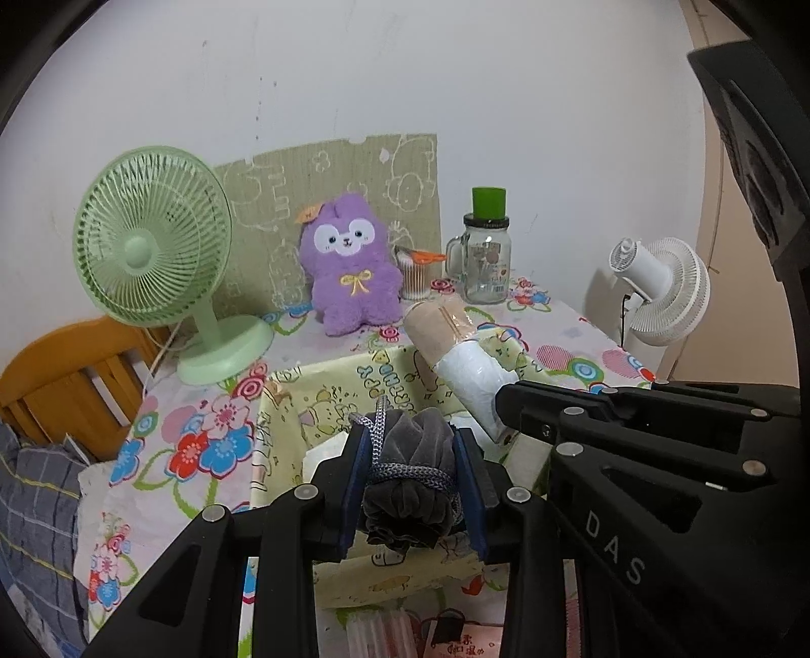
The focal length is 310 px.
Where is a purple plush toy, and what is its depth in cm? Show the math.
Pixel: (344, 245)
Edges: (310, 275), (389, 252)
Size in pixels = √((389 − 310)² + (275 − 252)²) = 82 px
Physical size ≈ 12.2 cm
Depth = focal length × physical size / size in pixels = 310 × 12.2 / 82 = 46.1 cm
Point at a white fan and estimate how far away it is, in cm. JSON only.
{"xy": [667, 277], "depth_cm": 53.0}
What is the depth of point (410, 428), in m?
0.122
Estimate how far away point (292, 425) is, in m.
0.223
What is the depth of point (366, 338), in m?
0.436
